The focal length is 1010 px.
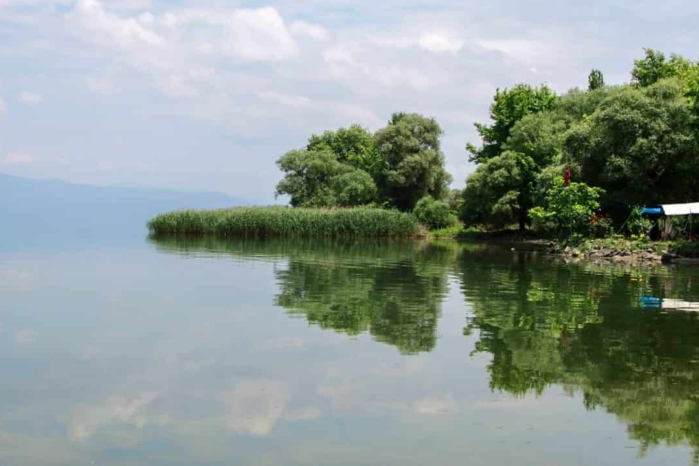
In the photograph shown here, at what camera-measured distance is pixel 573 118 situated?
73680 mm

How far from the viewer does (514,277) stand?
4093 cm

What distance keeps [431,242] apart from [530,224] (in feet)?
27.2

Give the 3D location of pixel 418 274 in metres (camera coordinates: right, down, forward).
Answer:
(2.83, 1.69, 42.27)

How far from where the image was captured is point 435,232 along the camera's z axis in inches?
3118

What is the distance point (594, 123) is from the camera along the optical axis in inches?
2487

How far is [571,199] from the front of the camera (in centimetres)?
5954

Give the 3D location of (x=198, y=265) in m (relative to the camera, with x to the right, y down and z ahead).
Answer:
(-6.63, 1.39, 44.27)

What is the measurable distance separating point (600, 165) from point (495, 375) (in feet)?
155

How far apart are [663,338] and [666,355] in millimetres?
2432

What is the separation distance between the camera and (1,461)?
11.5 m

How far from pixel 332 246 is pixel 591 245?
1669 centimetres

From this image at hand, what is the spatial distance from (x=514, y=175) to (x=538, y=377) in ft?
174

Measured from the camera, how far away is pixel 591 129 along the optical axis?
62834 millimetres

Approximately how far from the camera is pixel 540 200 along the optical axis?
65680 mm

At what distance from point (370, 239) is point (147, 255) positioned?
1002 inches

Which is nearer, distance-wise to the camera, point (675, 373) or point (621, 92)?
point (675, 373)

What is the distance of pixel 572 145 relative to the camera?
63908mm

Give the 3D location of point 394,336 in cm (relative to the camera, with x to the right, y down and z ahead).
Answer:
(98, 228, 2265)
